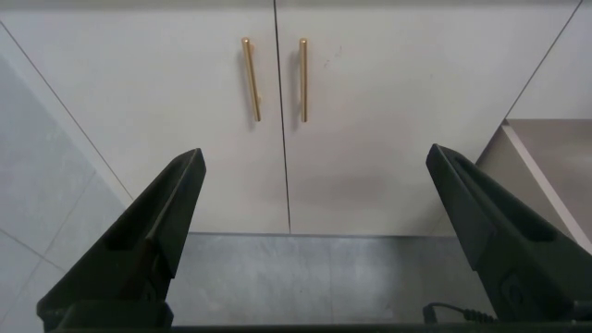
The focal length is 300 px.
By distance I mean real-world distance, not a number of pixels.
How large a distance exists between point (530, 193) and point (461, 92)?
22.2cm

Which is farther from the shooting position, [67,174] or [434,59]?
[67,174]

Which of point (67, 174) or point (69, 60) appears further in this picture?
point (67, 174)

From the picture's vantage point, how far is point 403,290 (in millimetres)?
928

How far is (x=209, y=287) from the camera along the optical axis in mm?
945

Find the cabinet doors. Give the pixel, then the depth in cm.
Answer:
[277, 110], 54.4 cm

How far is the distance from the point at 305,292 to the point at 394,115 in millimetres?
637

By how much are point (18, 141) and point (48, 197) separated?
4.73 inches

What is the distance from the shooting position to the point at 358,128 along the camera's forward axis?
577 millimetres

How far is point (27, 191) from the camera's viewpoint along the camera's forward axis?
523 mm

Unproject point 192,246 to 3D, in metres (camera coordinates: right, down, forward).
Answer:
(-0.358, 0.265, 1.030)

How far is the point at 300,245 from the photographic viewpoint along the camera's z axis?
3.391ft

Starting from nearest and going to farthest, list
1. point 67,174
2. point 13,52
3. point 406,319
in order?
point 13,52 → point 67,174 → point 406,319

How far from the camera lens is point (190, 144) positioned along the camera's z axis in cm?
61.1

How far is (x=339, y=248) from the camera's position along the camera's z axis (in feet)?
3.356

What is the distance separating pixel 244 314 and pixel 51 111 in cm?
71.3

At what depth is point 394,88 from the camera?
505 mm

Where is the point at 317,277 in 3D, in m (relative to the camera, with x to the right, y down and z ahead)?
(0.070, 0.346, 0.964)
